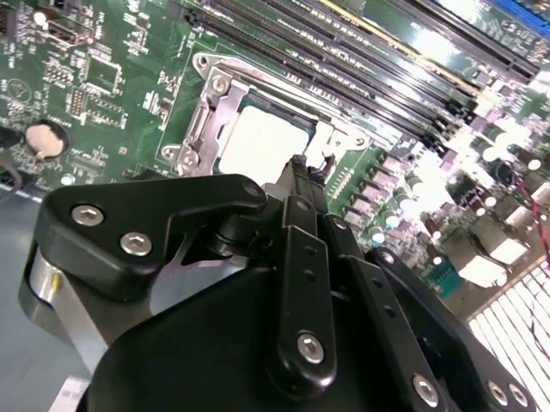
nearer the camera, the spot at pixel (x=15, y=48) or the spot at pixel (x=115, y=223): the spot at pixel (x=115, y=223)
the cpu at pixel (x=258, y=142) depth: 18.5 cm
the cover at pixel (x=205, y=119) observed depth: 18.2 cm
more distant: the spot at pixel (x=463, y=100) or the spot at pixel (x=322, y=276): the spot at pixel (x=463, y=100)
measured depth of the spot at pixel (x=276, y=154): 18.8 cm
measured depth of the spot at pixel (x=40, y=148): 19.4 cm
